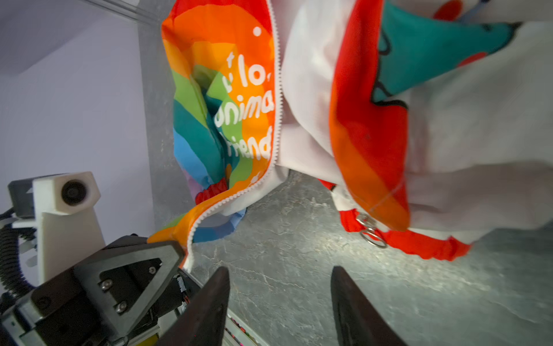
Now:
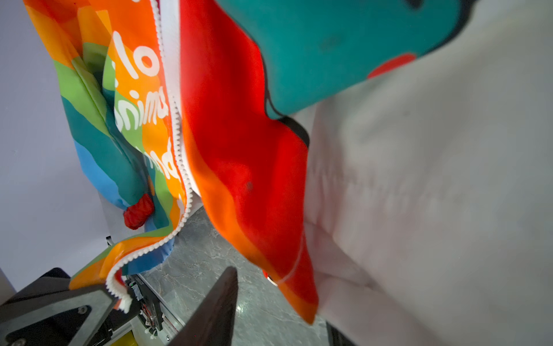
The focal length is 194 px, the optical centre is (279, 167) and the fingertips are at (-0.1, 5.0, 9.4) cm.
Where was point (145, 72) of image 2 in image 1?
[253, 82]
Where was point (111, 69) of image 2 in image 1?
[222, 81]
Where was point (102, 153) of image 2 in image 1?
[198, 141]
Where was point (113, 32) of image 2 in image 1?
[239, 55]
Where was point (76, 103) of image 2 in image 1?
[186, 104]
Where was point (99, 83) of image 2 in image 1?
[203, 93]
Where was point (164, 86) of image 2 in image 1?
[272, 90]
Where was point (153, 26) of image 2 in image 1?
[270, 51]
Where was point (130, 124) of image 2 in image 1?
[230, 121]
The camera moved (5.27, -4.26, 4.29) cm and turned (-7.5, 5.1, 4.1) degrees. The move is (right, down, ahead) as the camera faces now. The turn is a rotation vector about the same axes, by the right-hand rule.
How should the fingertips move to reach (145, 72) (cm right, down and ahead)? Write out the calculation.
In image 1: (253, 82)
Lens distortion: small
With the camera's turn undone = (253, 82) rotated by (7.5, -5.1, -4.1) degrees = (225, 51)
Shift in x = 225 − 145 = 80 px
Pixels from centre = 225 − 279 = -54 px
Depth = (focal length × move right − pixels from centre × move ahead) ÷ shift = (194 × 5.27 − (-54) × 4.29) ÷ 80 = (1022.38 − (-231.66)) ÷ 80 = 1254.04 ÷ 80 = 15.7 cm
Right of the camera ≈ -10.9 cm
Down from the camera ≈ -7.1 cm
Offset = (right, down, depth) − fingertips = (-10.9, -7.1, 15.7) − (-0.1, 5.0, 9.4) = (-10.8, -12.1, 6.3) cm
Is that point where the fingertips would close? no
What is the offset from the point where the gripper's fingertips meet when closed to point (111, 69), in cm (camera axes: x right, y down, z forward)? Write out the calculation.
In image 1: (222, 81)
Lens distortion: small
With the camera's turn undone = (222, 81) rotated by (7.5, -5.1, -4.1) degrees = (190, 50)
Shift in x = 190 − 111 = 79 px
Pixels from centre = 190 − 279 = -89 px
Depth = (focal length × move right − pixels from centre × move ahead) ÷ shift = (194 × 5.27 − (-89) × 4.29) ÷ 79 = (1022.38 − (-381.81)) ÷ 79 = 1404.19 ÷ 79 = 17.8 cm
Right of the camera ≈ -15.5 cm
Down from the camera ≈ -8.3 cm
Offset = (right, down, depth) − fingertips = (-15.5, -8.3, 17.8) − (-0.1, 5.0, 9.4) = (-15.4, -13.3, 8.4) cm
Is that point where the fingertips would close? no
